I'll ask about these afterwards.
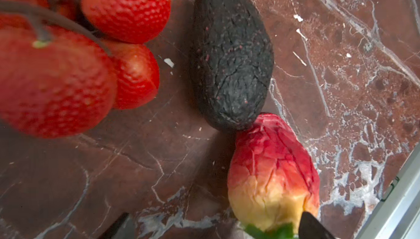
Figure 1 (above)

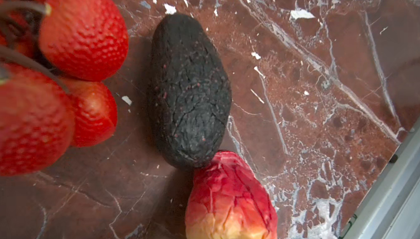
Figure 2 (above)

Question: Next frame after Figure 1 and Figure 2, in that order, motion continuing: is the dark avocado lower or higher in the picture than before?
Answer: Lower.

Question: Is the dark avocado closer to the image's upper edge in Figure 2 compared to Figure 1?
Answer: No.

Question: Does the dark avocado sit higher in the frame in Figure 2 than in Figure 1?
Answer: No.

